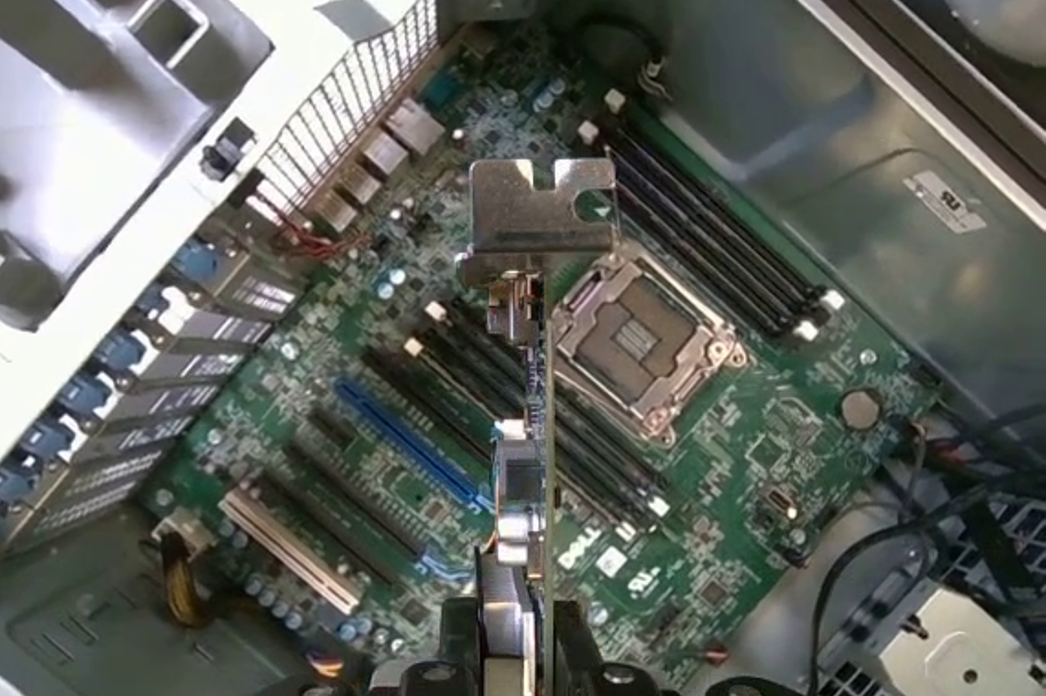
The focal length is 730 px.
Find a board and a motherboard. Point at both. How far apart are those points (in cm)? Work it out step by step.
Board: pixel (665, 592), depth ≈ 38.0 cm
Motherboard: pixel (709, 464), depth ≈ 37.5 cm
Gap in the image plane ≈ 7.1 cm
Depth gap = 38.0 − 37.5 = 0.5 cm
Distance = √(gap in the image plane² + depth gap²) = √(7.1² + 0.5²) = 7.1 cm
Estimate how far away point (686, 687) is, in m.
0.383
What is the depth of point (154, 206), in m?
0.216
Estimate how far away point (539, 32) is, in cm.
36.3
